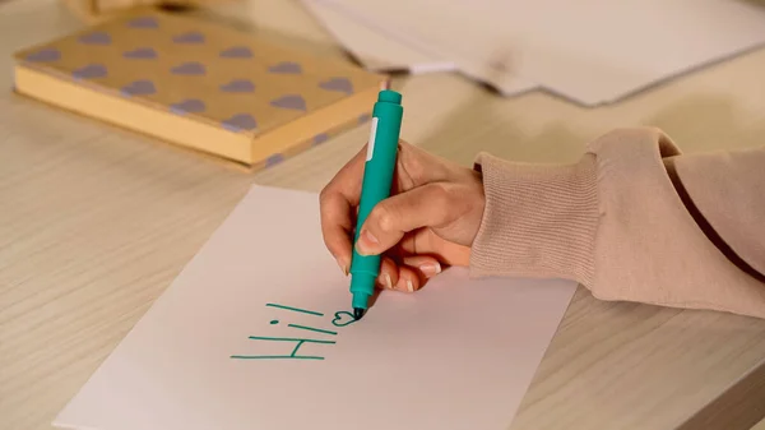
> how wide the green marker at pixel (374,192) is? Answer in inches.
0.5
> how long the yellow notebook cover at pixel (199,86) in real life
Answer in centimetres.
20.5
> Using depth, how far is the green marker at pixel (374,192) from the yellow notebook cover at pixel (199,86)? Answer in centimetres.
17.6
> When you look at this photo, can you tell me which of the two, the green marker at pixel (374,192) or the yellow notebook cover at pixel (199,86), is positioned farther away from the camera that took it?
yellow notebook cover
